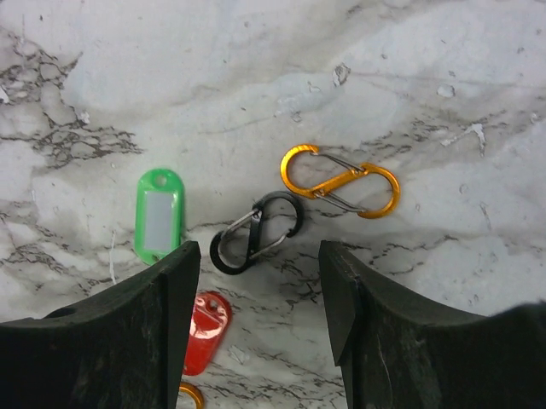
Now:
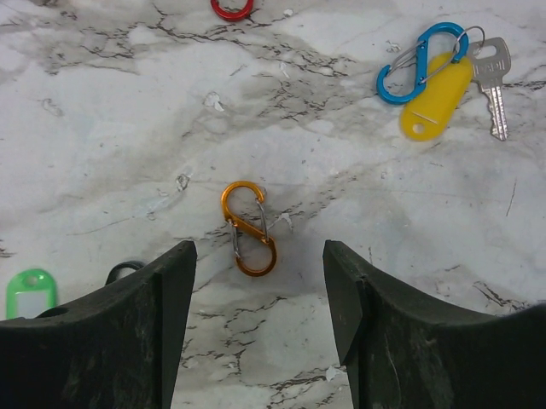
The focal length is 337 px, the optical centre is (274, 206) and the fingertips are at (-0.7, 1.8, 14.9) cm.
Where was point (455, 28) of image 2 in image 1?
out of view
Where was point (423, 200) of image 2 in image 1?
out of view
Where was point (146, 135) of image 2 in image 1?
[302, 11]
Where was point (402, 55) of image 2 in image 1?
out of view
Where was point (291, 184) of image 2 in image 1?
[494, 83]
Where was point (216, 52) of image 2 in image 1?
out of view
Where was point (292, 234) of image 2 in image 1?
[482, 155]
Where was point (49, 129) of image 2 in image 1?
[190, 5]
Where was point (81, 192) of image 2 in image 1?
[218, 84]
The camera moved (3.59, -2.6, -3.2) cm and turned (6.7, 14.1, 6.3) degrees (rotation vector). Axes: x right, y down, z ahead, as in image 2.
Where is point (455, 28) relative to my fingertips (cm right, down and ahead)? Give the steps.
Match in image 1: out of view, so can't triangulate
Estimated depth ≈ 16.6 cm
Right of the camera ≈ 9.0 cm
Down from the camera ≈ -8.9 cm
From the fingertips = (right, down, depth) - fingertips = (9.0, -8.9, 16.6) - (-0.7, 1.8, 14.9) = (9.7, -10.7, 1.7) cm
Between the fingers? no
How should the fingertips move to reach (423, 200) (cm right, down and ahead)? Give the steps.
Match in image 1: out of view, so can't triangulate
Estimated depth ≈ 18.0 cm
Right of the camera = (x - centre x) × depth / focal length = (423 - 274) × 18.0 / 337 = 8.0 cm
Down from the camera = (y - centre y) × depth / focal length = (200 - 206) × 18.0 / 337 = -0.3 cm
From the fingertips = (right, down, depth) - fingertips = (8.0, -0.3, 18.0) - (-0.7, 1.8, 14.9) = (8.7, -2.1, 3.1) cm
Between the fingers? no
